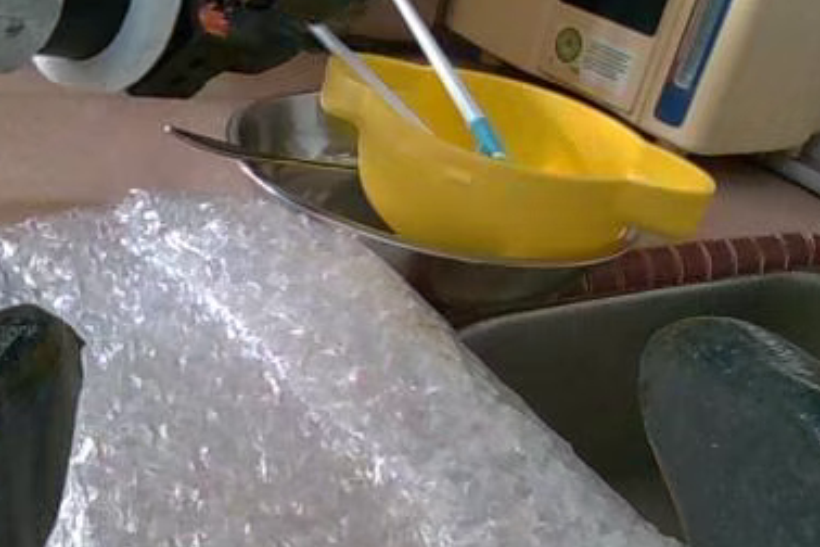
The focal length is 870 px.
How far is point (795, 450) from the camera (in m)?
0.073
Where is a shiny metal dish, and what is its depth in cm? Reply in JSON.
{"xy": [471, 287], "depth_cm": 31.4}
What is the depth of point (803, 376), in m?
0.077
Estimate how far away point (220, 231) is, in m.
0.269
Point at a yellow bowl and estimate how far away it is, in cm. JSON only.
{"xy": [582, 179], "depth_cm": 27.6}
